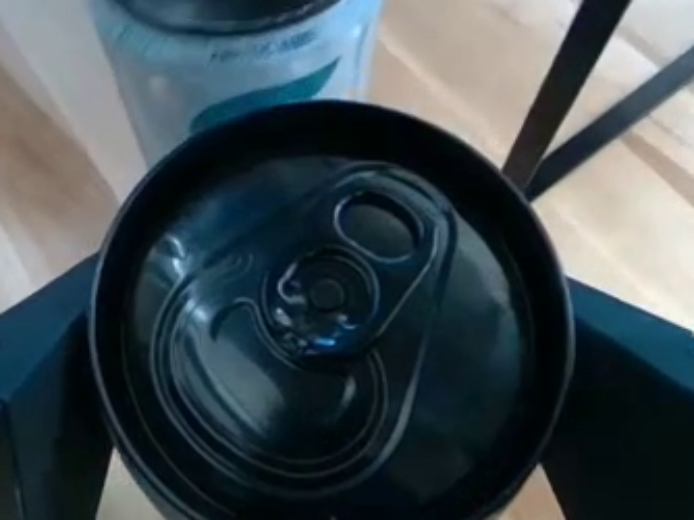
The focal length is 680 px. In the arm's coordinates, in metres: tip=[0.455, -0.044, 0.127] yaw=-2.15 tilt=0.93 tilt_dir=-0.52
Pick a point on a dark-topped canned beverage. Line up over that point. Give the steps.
Dark-topped canned beverage: at (329, 298)
Spot straight below the gripper: (331, 277)
Offset right in the image ~ -0.001 m
Offset up in the image ~ -0.014 m
Image right, in the arm's axes = (cos(yaw), sin(yaw)) = (cos(-2.15), sin(-2.15)) = (-0.547, -0.837)
Image up, in the arm's axes = (-sin(yaw), cos(yaw)) = (0.837, -0.547)
Move = offset right * image right + offset up * image up = -0.001 * (-0.547, -0.837) + (-0.014) * (0.837, -0.547) = (-0.011, 0.008) m
Target = tip + move = (0.455, -0.044) + (-0.011, 0.008) = (0.444, -0.036) m
Distance to move = sqrt((-0.011)**2 + 0.008**2) = 0.014 m
Lined up to begin with (within 0.02 m)? 0.014 < 0.02, so yes
